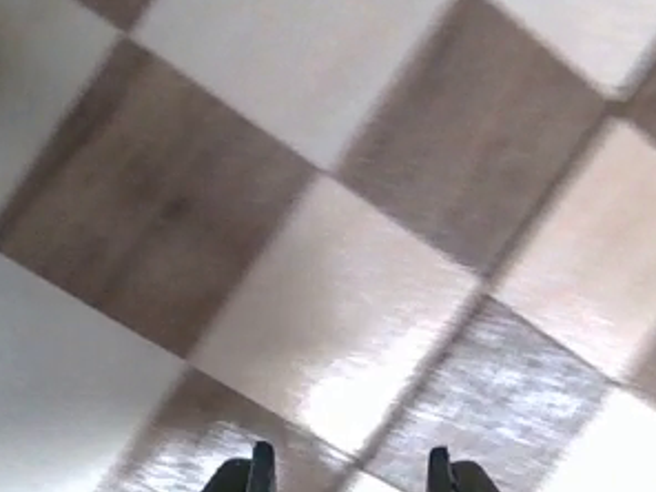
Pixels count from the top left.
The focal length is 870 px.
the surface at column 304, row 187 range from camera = 0.11 m.
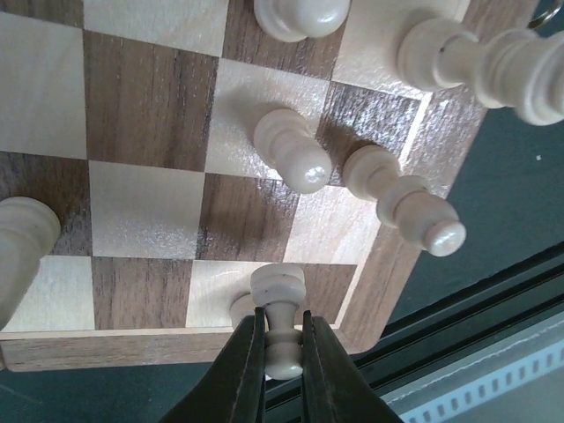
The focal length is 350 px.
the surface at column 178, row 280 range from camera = 0.11 m.
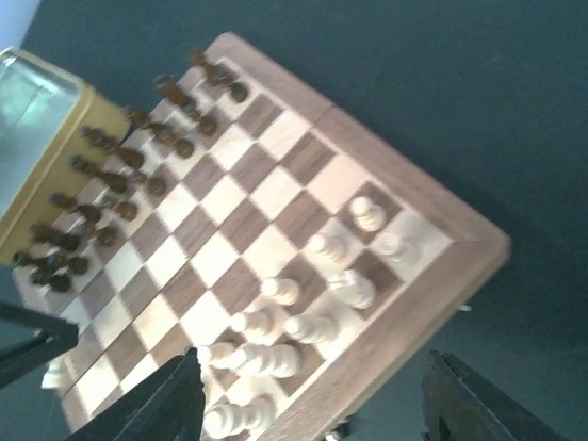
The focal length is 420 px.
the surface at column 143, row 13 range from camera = 0.47 m.
